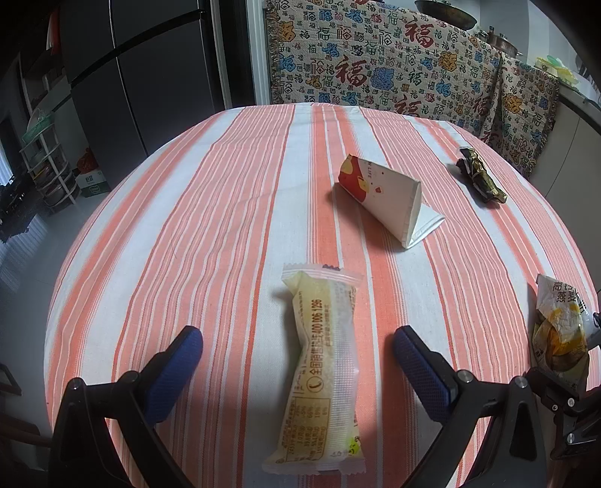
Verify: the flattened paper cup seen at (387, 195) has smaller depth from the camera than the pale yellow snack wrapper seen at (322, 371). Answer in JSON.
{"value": false}
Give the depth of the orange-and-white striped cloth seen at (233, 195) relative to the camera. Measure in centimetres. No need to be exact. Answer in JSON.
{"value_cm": 18}
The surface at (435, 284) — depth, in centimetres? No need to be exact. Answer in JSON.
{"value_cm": 13}
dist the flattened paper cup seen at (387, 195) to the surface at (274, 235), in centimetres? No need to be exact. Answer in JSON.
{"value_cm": 8}
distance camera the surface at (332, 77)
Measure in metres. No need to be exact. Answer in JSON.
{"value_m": 0.65}
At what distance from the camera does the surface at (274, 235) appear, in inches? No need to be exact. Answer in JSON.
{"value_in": 6}
